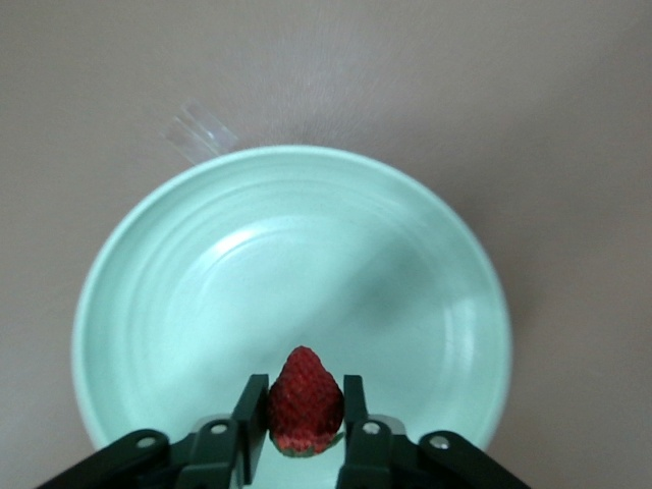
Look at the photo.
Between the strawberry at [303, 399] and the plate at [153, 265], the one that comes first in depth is the strawberry.
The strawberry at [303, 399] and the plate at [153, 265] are 93mm apart.
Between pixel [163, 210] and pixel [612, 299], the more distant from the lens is pixel [612, 299].
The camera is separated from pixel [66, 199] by 188mm.
